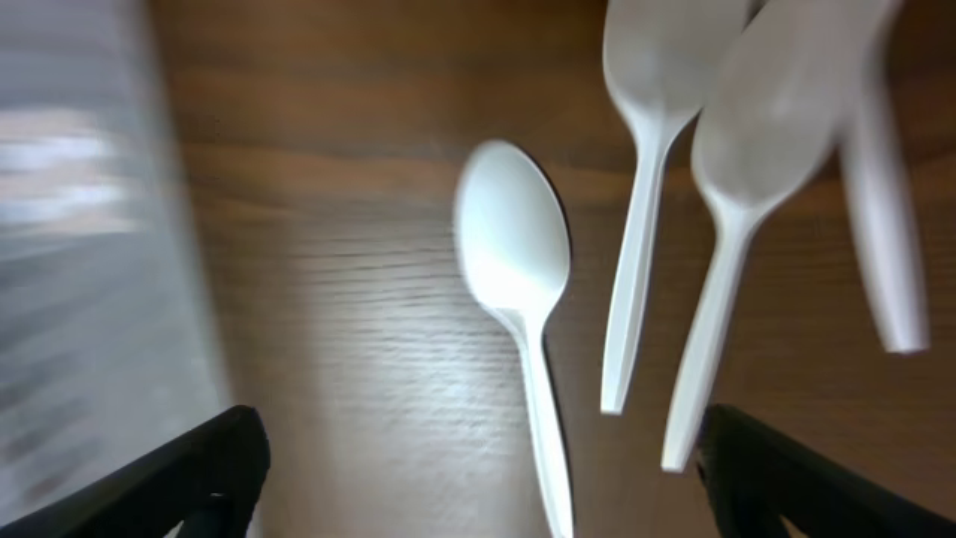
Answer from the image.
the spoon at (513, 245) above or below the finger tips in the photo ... Above
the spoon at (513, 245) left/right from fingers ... Right by 1.3 centimeters
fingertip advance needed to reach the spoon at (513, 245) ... 8.5 centimeters
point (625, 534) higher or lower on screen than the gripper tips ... Lower
